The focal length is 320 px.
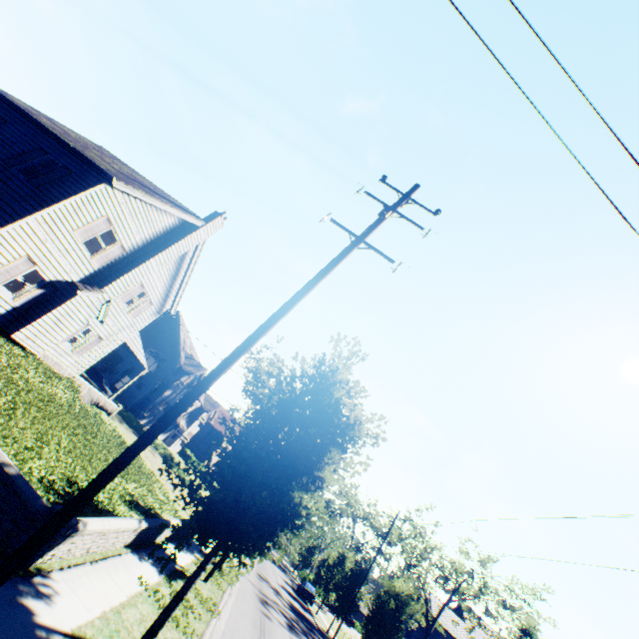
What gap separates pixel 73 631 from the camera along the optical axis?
5172 millimetres

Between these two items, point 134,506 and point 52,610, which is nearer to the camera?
point 52,610

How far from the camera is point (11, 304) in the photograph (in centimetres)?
1372

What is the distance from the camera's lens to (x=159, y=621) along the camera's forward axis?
6000 millimetres

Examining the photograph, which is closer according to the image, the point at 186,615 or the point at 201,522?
the point at 201,522

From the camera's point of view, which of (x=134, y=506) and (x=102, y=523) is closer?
(x=102, y=523)

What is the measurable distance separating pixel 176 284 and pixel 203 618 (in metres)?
17.7

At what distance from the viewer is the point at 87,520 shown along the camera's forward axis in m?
6.72

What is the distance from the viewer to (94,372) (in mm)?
29688

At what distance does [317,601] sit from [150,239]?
5917 centimetres

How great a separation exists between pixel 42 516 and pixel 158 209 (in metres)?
15.0

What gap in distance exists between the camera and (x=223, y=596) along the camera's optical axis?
13.2 metres

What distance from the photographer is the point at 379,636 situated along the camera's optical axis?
19.8 m

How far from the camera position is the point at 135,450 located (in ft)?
15.8

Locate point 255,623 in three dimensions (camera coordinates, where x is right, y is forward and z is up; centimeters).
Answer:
(-285, 1412, -1343)

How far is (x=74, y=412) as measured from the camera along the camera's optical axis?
662 inches

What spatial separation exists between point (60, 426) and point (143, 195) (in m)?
10.8

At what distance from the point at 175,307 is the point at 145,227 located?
6841mm

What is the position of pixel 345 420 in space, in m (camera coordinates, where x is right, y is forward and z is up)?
(0.71, 8.62, -2.74)

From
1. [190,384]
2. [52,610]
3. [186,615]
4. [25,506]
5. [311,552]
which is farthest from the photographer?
[311,552]

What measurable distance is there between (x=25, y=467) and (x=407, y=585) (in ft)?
77.3

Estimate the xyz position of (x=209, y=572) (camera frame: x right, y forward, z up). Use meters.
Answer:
(-4.50, 13.03, -10.32)

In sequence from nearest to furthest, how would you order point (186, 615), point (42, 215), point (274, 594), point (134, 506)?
point (186, 615) → point (42, 215) → point (134, 506) → point (274, 594)
